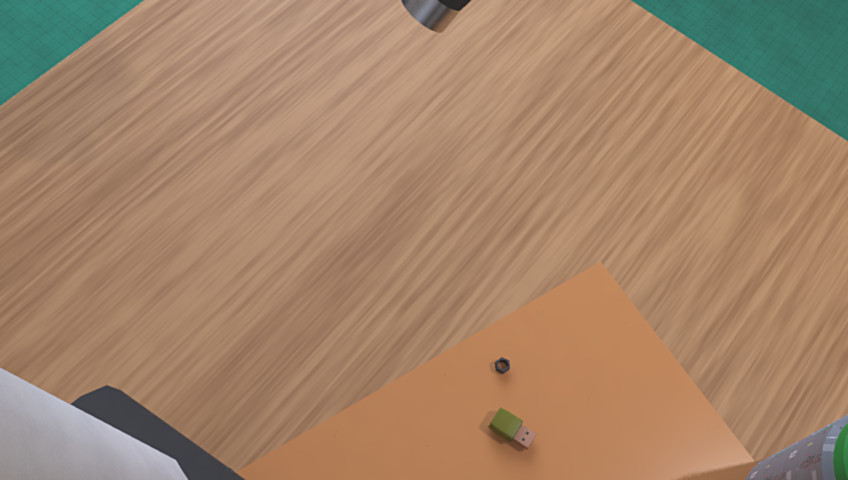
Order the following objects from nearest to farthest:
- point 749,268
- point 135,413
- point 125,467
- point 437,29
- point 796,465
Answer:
point 125,467 < point 135,413 < point 437,29 < point 796,465 < point 749,268

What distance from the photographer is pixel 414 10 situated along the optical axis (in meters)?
0.48

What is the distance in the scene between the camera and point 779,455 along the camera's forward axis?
58.4cm

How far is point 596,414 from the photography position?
63.3cm

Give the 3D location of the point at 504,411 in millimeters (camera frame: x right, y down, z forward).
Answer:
(55, 117, 615)

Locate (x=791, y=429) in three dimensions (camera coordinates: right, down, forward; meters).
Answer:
(0.263, 0.136, 0.646)

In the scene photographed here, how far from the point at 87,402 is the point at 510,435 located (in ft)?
0.94

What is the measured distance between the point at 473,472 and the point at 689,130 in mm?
350

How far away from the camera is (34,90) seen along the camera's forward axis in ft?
2.29

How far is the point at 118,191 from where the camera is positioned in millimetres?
668

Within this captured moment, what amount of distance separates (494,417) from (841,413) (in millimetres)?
260

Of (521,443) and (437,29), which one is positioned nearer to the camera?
(437,29)

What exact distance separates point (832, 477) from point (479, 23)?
1.517ft

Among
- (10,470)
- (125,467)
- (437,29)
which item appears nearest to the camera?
(10,470)

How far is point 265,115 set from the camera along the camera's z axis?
71.5 cm

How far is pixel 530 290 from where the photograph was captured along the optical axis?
0.67m

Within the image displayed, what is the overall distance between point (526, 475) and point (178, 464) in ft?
0.88

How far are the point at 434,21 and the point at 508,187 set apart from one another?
0.25 m

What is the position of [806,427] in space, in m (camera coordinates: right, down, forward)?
(0.275, 0.135, 0.648)

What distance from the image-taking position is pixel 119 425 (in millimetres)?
424

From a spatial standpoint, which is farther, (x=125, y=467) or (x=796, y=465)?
(x=796, y=465)

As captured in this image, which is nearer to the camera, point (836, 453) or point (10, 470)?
point (10, 470)

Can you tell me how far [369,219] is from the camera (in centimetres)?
68.3
